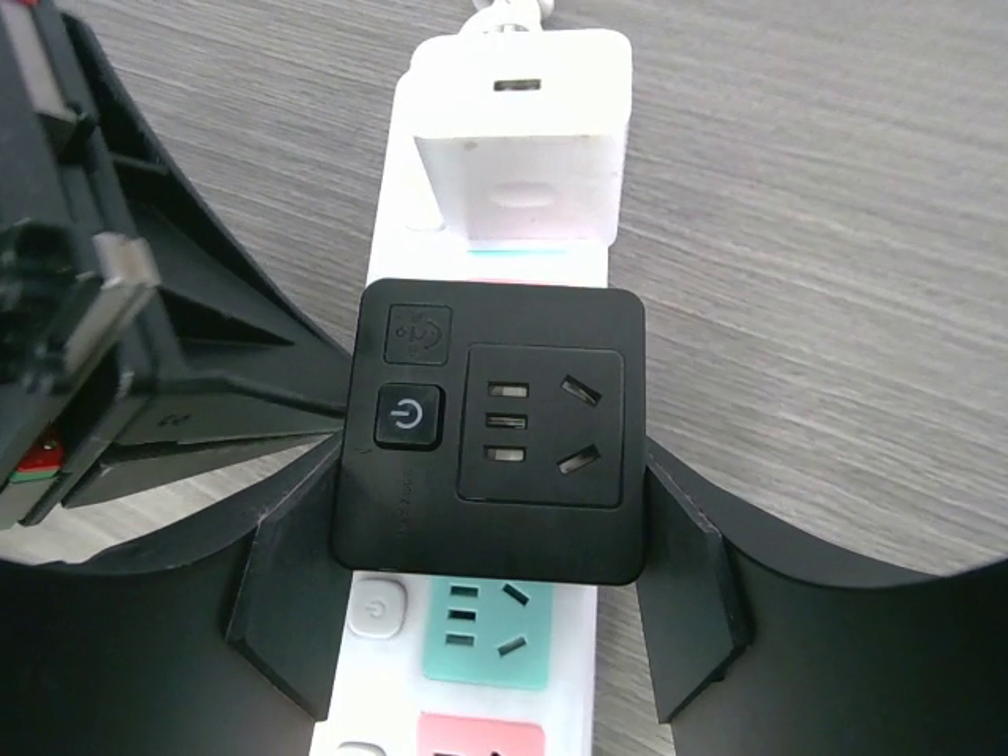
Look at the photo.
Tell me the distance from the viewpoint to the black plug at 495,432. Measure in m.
0.12 m
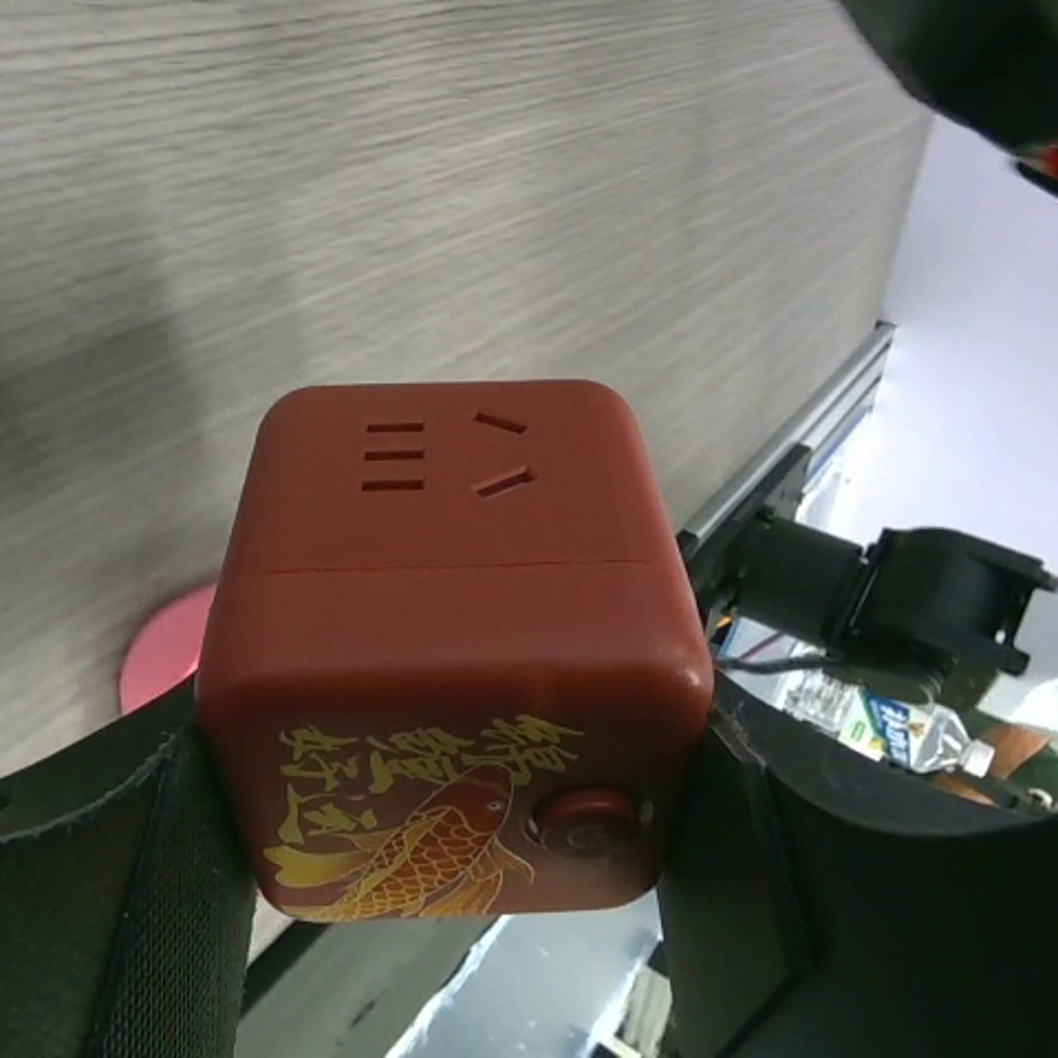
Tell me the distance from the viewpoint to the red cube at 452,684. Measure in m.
0.09 m
